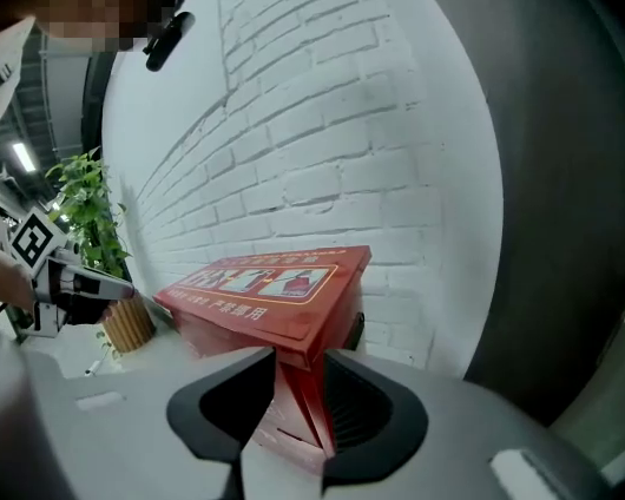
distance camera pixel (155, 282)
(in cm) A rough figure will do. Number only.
105

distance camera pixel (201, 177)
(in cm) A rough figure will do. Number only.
45

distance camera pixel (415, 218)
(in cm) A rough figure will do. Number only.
25

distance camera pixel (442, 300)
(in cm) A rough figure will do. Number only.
26

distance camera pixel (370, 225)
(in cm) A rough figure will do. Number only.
29

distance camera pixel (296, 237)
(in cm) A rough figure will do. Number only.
36

